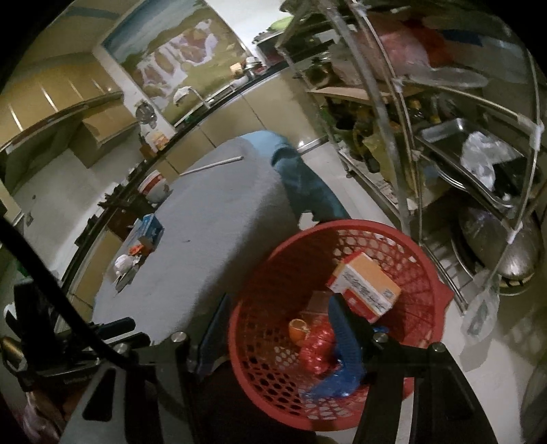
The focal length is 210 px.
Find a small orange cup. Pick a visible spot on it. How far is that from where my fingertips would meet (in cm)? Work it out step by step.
Where the fingertips would meet: pixel (278, 297), depth ≈ 12.9 cm
Small orange cup: pixel (298, 329), depth ≈ 29.0 cm
Ahead = object depth - fingertip depth = 29.0 - 12.9 = 16.1 cm
Right of the fingertips ≈ 3.1 cm
Down from the fingertips ≈ 9.5 cm
Total distance = √(ahead² + right² + down²) = √(16.1² + 3.1² + 9.5²) = 18.9 cm
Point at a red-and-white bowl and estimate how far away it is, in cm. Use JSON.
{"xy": [154, 186], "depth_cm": 67.0}
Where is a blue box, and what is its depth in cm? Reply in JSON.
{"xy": [148, 228], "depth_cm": 43.3}
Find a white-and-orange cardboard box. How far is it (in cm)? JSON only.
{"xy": [364, 287], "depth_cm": 22.6}
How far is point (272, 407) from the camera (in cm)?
15.2
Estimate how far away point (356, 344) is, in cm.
7.3
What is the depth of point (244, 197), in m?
0.32
